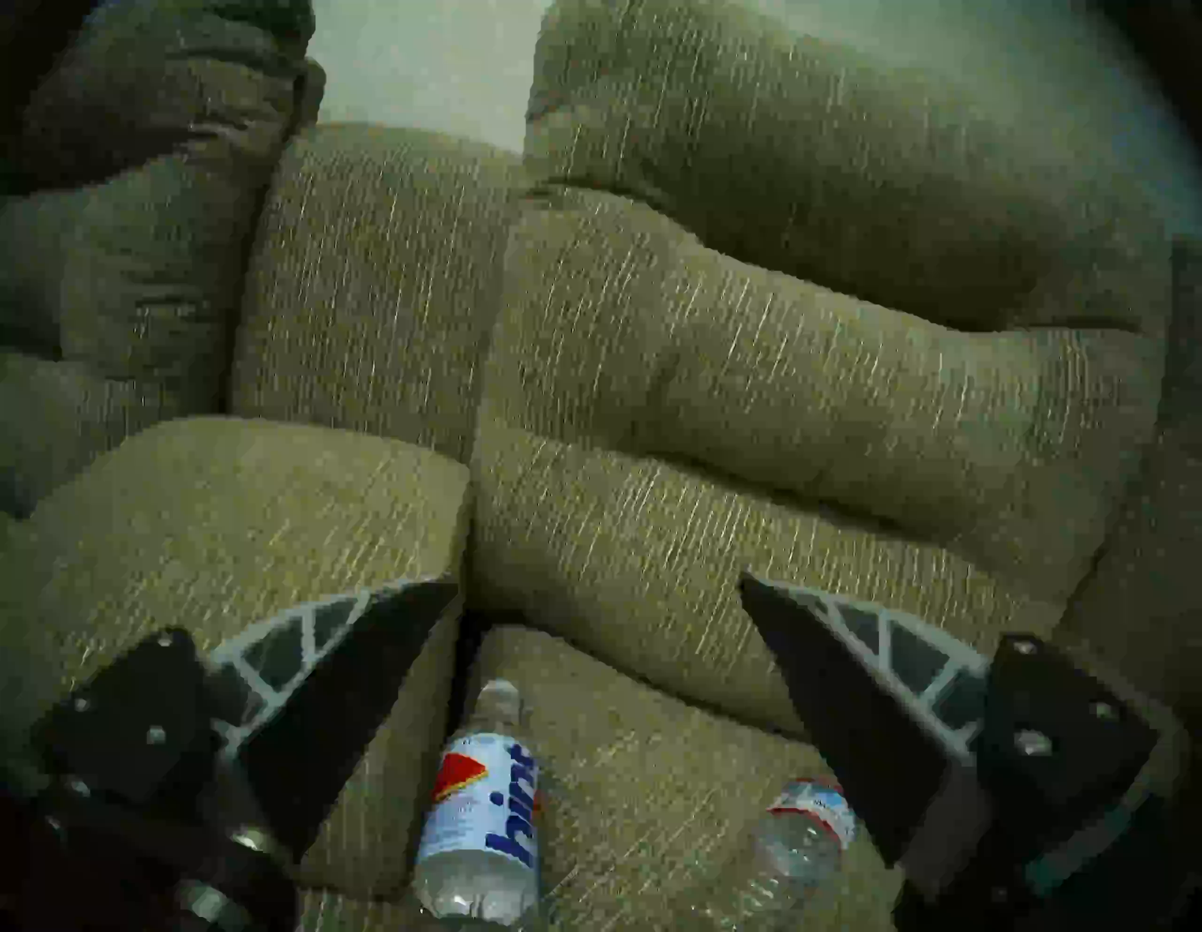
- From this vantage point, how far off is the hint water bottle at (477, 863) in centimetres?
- 19.8 cm
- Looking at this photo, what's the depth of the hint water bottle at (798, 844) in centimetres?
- 25.9 cm
